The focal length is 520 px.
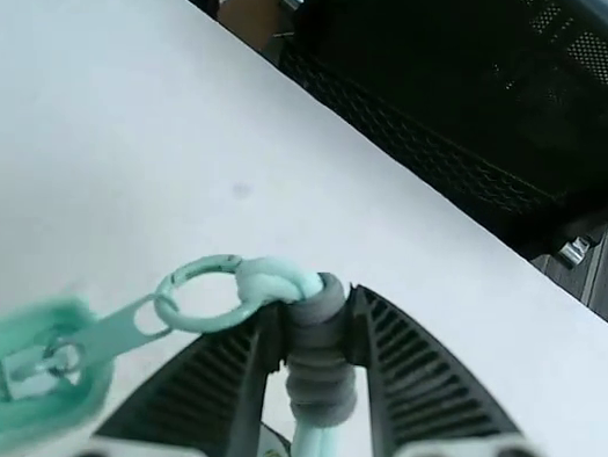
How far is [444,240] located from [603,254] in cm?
142.1

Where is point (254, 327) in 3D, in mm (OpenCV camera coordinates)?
(-11, 22, 117)

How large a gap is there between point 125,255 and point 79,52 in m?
0.18

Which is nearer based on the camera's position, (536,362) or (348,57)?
(536,362)

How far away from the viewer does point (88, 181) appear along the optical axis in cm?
36.4

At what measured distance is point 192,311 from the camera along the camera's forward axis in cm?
34.1

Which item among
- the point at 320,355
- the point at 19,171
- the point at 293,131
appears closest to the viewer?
the point at 320,355

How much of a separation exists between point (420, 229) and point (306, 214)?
0.333 feet

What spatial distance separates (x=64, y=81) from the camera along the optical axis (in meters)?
0.40

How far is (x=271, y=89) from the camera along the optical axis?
457mm

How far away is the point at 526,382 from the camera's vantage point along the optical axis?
1.284ft

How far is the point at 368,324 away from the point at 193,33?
410 millimetres

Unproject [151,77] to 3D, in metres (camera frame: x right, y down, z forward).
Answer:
(-0.121, -0.120, 0.424)

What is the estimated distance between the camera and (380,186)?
1.451 ft

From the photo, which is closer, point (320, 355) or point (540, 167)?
point (320, 355)

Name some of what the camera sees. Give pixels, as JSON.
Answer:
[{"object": "ring", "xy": [203, 292]}]

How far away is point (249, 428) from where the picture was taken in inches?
3.94

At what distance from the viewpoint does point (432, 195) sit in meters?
0.46
